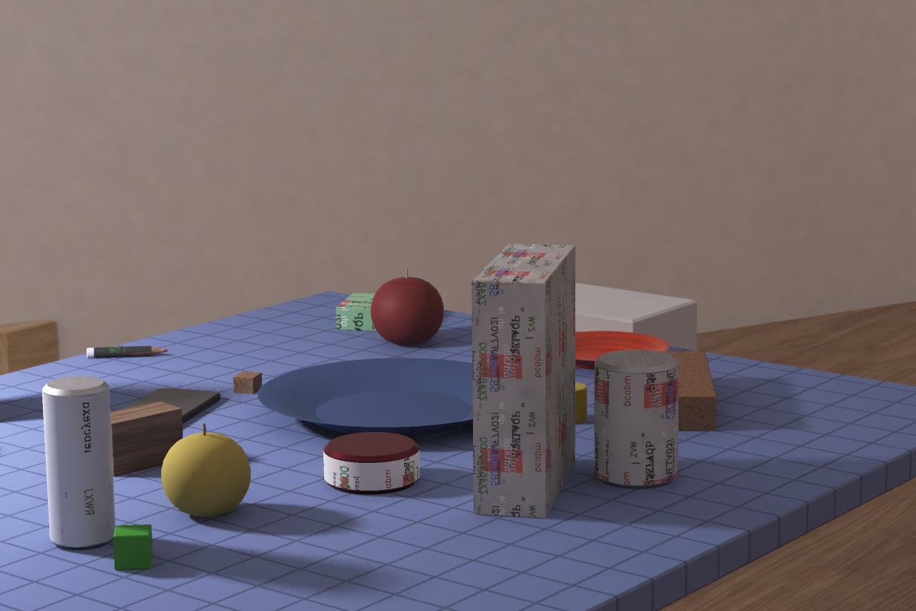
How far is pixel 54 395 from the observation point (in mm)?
1707

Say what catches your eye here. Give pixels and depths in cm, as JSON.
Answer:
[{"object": "can", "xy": [636, 418], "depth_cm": 186.2}, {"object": "block", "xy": [144, 436], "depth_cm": 194.8}]

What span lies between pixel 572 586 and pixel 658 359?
30.8 cm

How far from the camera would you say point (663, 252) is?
17.588 feet

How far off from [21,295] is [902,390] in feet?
8.962

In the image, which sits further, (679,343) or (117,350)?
(679,343)

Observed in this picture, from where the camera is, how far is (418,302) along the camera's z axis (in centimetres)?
237.7

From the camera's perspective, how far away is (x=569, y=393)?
1911 mm

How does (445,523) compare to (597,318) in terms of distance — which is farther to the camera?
(597,318)

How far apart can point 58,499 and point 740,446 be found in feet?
2.131

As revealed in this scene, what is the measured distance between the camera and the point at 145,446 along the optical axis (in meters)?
1.950

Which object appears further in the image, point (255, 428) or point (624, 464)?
point (255, 428)

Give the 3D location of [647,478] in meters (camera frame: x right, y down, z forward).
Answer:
(0.166, 0.152, 1.875)

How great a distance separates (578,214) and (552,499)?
3.405m

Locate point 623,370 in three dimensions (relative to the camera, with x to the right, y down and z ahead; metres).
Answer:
(0.143, 0.057, 1.857)

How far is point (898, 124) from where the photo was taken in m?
5.662

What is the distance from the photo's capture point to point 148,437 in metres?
1.951

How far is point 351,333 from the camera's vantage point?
247.5cm
